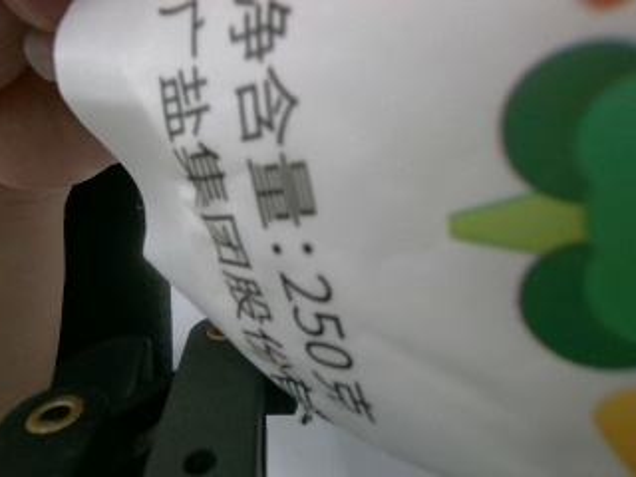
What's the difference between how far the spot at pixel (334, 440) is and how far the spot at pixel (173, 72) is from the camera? approximately 126 mm
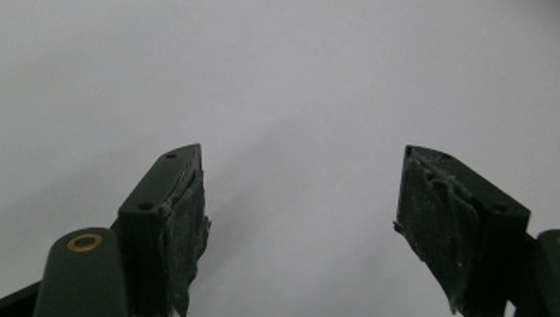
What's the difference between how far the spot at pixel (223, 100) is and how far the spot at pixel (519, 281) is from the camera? approximately 87 mm
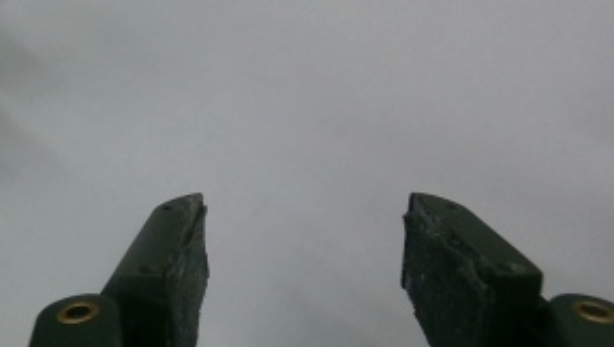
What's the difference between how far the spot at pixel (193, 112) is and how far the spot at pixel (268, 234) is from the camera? approximately 45 mm
